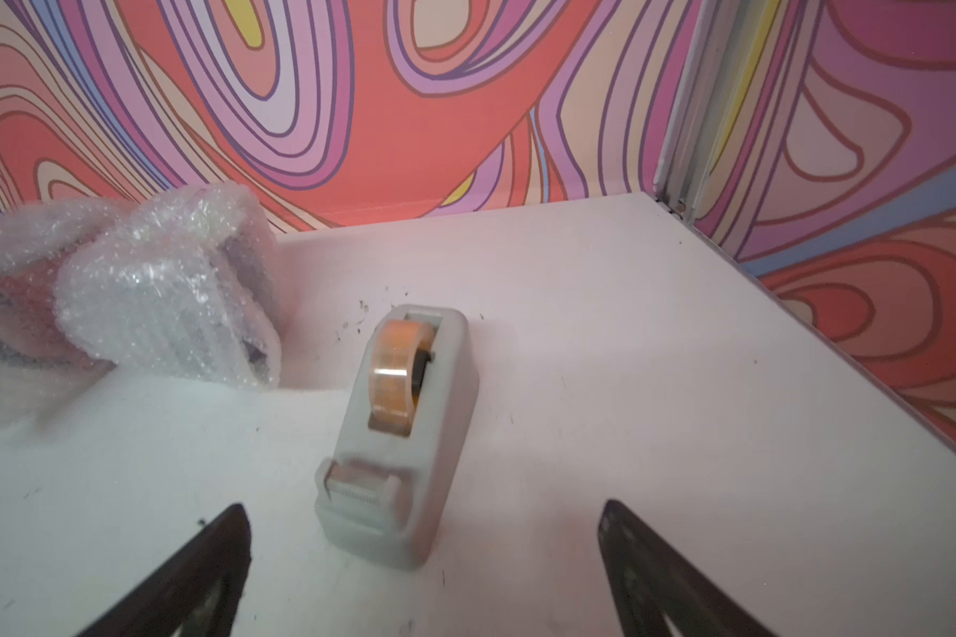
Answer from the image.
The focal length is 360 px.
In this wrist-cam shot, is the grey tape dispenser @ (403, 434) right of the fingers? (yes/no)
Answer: No.
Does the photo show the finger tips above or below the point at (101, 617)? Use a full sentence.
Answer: In the photo, the finger tips are above the point at (101, 617).
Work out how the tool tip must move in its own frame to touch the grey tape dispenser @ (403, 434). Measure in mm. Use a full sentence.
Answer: In the end effector's own frame, reaching the grey tape dispenser @ (403, 434) takes a move of 15 millimetres left, 36 millimetres down and 68 millimetres forward.
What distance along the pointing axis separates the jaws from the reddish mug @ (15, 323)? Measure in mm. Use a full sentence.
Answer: Moving straight along its axis, the tool tip reaches the level of the reddish mug @ (15, 323) after 146 millimetres.
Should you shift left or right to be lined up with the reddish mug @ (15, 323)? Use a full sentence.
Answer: Compared with the jaws, the reddish mug @ (15, 323) is off to the left.
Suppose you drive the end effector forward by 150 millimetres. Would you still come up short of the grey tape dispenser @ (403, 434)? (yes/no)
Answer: No.
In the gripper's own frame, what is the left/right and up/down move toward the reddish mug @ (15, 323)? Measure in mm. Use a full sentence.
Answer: The sideways and vertical offset from the gripper's axis to the reddish mug @ (15, 323) is 279 millimetres left and 23 millimetres down.
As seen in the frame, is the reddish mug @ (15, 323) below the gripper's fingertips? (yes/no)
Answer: No.
